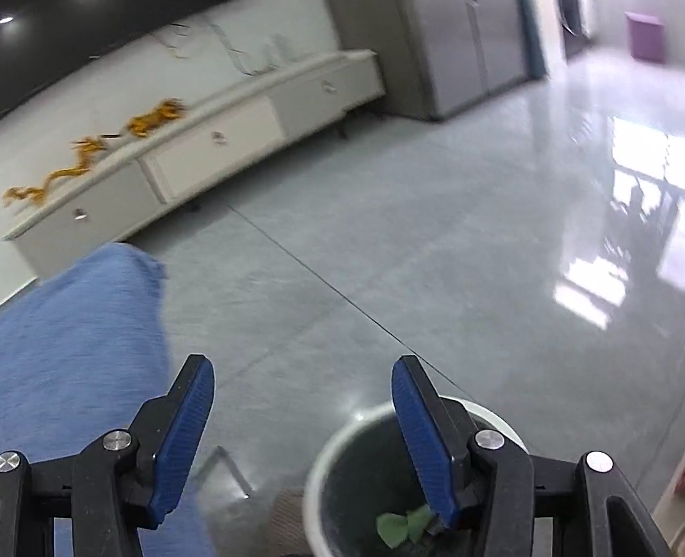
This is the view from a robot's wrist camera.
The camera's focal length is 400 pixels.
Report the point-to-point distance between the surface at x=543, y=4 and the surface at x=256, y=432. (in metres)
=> Best guess: 2.557 meters.
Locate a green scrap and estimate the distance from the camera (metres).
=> x=399, y=526, 0.481 meters
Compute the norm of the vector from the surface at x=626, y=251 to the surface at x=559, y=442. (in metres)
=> It's about 0.592 meters.
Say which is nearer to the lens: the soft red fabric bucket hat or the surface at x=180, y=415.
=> I don't see the soft red fabric bucket hat anywhere in the frame.
